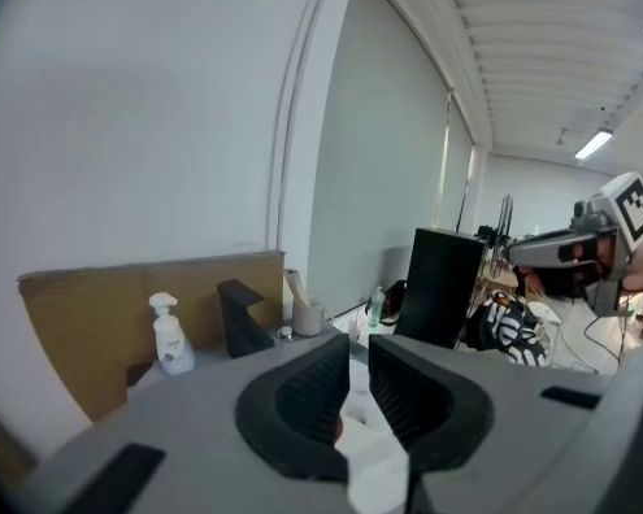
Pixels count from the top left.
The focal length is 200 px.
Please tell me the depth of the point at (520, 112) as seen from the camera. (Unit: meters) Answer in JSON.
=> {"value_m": 1.44}
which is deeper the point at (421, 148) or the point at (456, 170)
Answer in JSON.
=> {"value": "point at (456, 170)"}
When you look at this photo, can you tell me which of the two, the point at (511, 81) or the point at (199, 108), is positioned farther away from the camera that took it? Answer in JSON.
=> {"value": "point at (511, 81)"}
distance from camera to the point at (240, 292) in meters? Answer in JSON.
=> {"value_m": 0.36}
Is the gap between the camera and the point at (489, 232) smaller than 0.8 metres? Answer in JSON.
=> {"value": false}
